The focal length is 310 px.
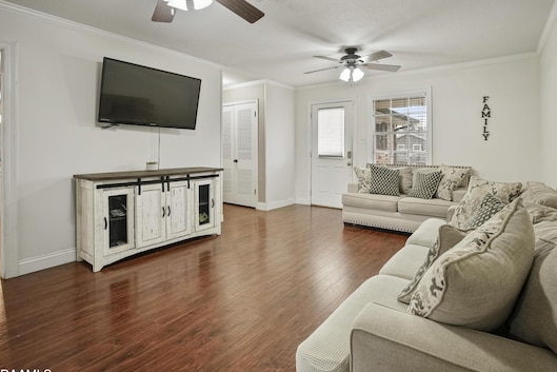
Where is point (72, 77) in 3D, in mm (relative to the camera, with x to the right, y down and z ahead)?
(-2164, -1149, 3296)

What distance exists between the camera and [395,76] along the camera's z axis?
5183 mm

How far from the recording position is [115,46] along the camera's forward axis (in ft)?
11.8

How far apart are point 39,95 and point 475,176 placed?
18.4 feet

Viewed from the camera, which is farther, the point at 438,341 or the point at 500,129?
the point at 500,129

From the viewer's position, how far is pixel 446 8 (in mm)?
2761

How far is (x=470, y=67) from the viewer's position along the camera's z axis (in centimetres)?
451

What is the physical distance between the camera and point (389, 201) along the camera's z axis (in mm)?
4282

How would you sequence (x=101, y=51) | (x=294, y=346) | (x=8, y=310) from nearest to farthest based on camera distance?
(x=294, y=346) → (x=8, y=310) → (x=101, y=51)

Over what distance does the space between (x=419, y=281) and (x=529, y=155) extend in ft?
14.1

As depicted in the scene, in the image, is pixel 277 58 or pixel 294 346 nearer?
pixel 294 346

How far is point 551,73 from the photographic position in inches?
123

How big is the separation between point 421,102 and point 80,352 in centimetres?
530

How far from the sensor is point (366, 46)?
3859mm

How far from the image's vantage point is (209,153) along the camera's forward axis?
15.5ft

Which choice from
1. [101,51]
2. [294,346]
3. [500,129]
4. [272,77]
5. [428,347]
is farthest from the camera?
[272,77]

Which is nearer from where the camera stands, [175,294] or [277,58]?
[175,294]

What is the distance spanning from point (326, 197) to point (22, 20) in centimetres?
507

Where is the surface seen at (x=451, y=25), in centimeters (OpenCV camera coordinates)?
(188, -174, 315)

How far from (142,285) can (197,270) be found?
1.62 ft

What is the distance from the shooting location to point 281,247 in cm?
376

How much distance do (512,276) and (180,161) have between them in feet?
13.4

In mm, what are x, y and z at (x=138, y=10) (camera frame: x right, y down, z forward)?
(-1332, -1684, 2922)
